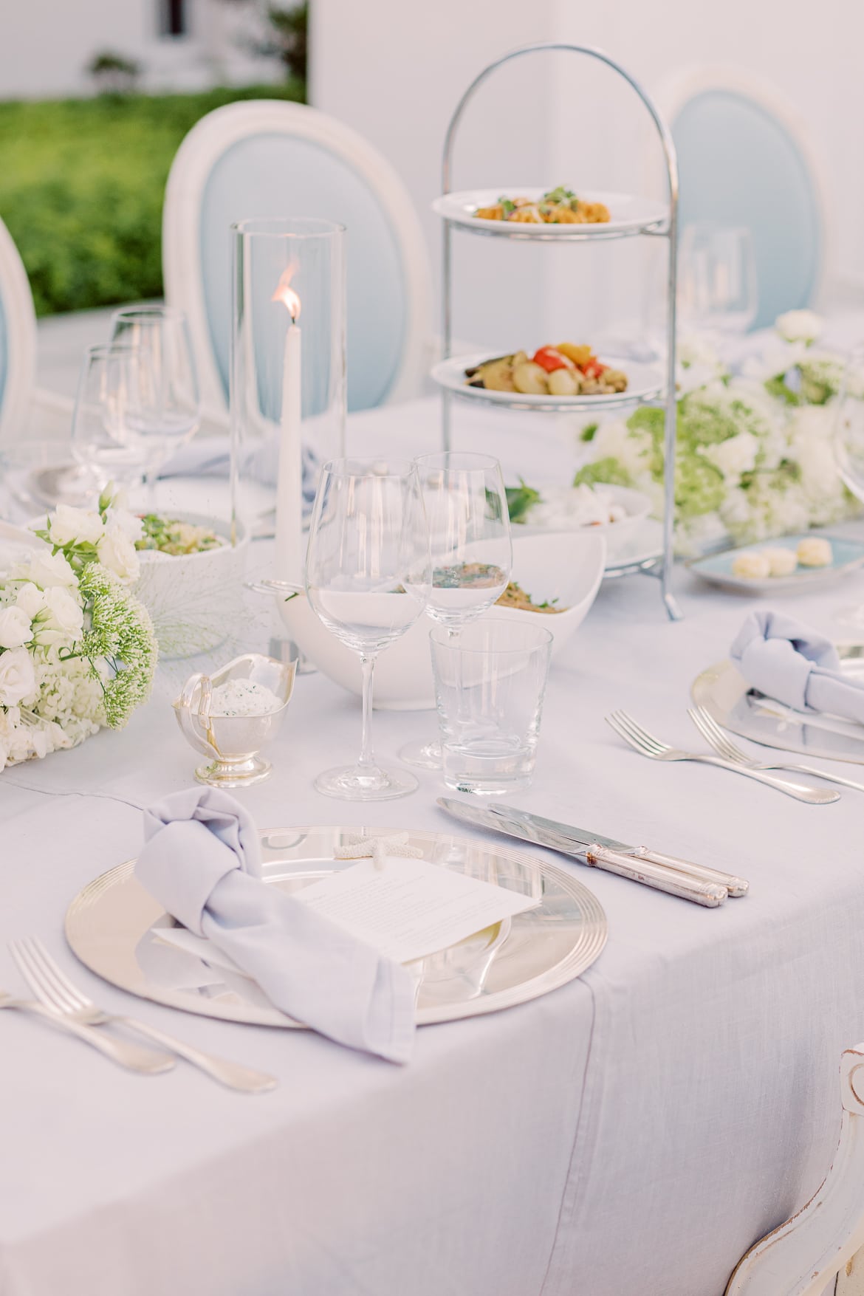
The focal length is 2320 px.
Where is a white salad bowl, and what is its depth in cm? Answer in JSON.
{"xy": [410, 655], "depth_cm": 169.8}
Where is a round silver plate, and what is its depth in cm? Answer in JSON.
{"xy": [307, 858], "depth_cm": 145.8}
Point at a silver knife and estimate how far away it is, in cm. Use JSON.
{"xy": [606, 851], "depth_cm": 147.1}
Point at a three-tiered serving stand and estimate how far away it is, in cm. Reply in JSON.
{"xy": [575, 236], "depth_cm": 190.7}
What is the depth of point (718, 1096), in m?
1.415
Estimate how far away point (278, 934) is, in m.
1.336
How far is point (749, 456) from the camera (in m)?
2.052
